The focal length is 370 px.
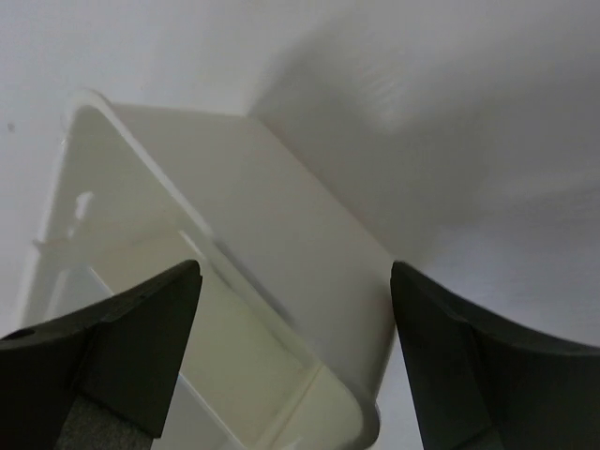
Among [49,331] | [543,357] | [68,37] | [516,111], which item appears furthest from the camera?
[68,37]

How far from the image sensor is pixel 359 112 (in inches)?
6.53

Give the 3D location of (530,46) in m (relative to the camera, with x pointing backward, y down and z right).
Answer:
(-0.129, -0.062, 0.078)

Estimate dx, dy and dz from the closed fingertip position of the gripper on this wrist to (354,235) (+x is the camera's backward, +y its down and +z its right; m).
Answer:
(-0.019, -0.013, 0.027)

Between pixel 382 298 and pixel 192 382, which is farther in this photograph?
pixel 192 382

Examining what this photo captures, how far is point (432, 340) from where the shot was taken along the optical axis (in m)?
0.10

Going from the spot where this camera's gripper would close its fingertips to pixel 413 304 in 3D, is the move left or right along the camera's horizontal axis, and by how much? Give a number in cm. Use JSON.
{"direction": "right", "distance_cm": 3.9}

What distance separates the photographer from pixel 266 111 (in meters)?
0.19

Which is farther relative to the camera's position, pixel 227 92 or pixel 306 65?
pixel 227 92

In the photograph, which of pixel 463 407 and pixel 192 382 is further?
pixel 192 382

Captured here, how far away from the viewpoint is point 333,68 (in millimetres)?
166

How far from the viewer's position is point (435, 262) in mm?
169

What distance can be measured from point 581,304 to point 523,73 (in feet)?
0.30

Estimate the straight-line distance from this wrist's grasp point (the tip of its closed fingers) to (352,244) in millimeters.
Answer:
29

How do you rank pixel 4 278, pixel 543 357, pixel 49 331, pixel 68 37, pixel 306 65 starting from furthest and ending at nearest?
pixel 4 278
pixel 68 37
pixel 306 65
pixel 49 331
pixel 543 357

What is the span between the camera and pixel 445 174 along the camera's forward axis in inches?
6.13

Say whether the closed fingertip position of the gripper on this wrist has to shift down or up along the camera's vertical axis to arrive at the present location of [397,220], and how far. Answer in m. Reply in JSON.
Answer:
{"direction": "up", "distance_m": 0.020}

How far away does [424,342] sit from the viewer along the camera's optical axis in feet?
0.34

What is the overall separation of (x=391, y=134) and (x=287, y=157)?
51 millimetres

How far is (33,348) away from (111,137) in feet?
0.33

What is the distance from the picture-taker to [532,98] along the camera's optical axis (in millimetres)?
133

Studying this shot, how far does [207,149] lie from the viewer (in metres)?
0.14

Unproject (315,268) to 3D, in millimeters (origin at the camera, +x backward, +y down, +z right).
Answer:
(-128, 16, 2)

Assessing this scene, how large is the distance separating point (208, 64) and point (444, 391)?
0.19 meters

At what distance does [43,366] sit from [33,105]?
1.036 feet

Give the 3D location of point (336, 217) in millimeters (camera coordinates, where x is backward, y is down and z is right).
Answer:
(-168, -2, 13)

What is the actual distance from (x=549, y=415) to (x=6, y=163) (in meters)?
0.45
